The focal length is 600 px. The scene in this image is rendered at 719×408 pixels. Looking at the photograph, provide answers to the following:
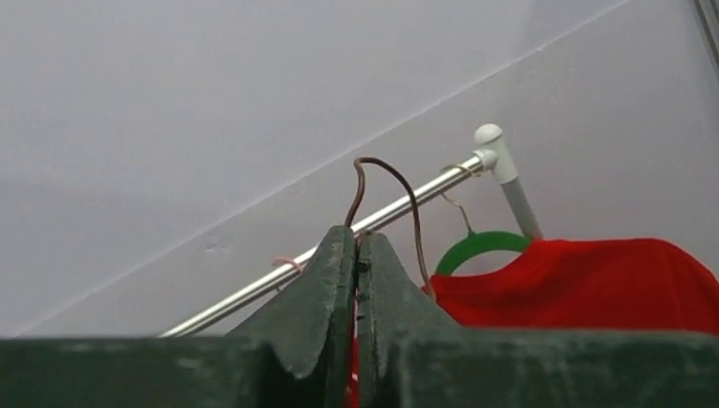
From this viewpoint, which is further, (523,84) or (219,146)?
(523,84)

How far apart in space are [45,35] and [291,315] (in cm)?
71.5

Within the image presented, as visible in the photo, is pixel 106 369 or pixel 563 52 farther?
pixel 563 52

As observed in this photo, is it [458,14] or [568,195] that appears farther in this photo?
[568,195]

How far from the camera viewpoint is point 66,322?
71.4 centimetres

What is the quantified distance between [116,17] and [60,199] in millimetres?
224

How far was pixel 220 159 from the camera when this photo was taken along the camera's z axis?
0.751 metres

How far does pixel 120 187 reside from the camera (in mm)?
718

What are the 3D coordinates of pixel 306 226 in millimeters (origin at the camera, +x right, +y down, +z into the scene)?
(-69, 28, 791)

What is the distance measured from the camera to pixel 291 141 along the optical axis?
30.51 inches

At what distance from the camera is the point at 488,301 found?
26.12 inches

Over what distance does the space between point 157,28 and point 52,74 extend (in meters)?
0.131

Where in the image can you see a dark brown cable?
(416, 220)

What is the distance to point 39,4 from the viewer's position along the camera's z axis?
26.47 inches

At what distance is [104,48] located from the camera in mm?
698

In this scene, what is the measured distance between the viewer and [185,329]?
57.6 centimetres

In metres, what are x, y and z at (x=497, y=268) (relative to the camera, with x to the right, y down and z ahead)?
(0.151, 0.069, 0.662)

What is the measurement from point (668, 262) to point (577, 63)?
0.378 meters
